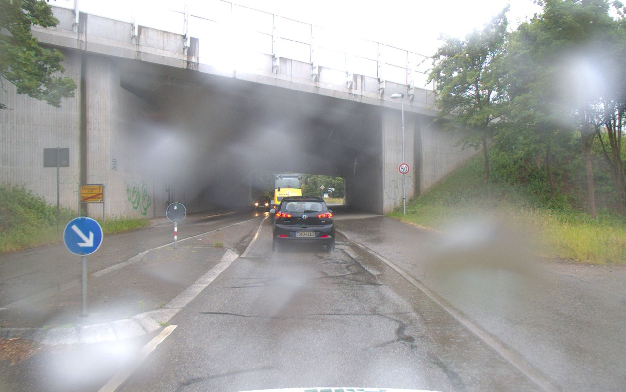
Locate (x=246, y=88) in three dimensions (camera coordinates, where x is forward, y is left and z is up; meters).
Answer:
(29.76, 4.03, 5.61)

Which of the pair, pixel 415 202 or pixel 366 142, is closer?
pixel 415 202

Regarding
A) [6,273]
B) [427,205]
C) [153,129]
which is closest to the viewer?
[6,273]

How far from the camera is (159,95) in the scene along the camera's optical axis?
99.4 ft

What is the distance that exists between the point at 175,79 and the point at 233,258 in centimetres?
1787

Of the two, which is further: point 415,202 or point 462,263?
point 415,202

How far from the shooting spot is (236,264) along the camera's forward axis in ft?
38.7

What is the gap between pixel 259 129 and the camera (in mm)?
42981

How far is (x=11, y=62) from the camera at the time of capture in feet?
41.0

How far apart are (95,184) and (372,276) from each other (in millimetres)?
18557

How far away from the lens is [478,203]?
2635 centimetres

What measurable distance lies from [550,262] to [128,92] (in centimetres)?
2249

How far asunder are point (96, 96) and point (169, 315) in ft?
68.7

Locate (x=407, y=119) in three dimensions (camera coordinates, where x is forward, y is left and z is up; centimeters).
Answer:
(3538, -600, 470)

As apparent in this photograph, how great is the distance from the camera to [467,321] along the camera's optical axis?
6234mm

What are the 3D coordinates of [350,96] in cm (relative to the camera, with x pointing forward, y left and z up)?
(3175, -197, 555)

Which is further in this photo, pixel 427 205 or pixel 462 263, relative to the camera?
pixel 427 205

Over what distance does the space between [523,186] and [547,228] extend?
55.1 feet

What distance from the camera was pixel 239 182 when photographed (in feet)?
212

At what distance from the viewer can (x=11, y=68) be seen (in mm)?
14168

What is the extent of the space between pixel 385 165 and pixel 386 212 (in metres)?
2.94

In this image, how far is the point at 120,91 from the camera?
26153 millimetres

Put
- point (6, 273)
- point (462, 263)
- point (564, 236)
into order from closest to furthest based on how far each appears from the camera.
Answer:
point (6, 273), point (462, 263), point (564, 236)
